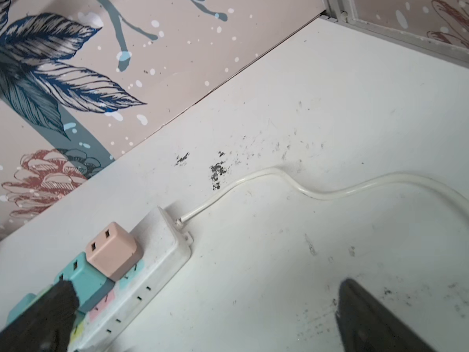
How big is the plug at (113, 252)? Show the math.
True size ≈ 5.0 cm
Edges: (97, 235), (129, 269)
Apparent size = √((129 − 97)² + (269 − 235)²) = 47 px
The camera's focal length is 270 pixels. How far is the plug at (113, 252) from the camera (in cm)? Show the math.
Distance from the camera = focal length × true size / apparent size = 270 × 5.0 / 47 = 28.7 cm
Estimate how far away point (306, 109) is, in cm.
35.3
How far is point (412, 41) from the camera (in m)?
0.397
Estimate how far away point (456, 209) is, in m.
0.195
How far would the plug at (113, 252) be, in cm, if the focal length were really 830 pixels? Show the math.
Distance from the camera = focal length × true size / apparent size = 830 × 5.0 / 47 = 88.3 cm
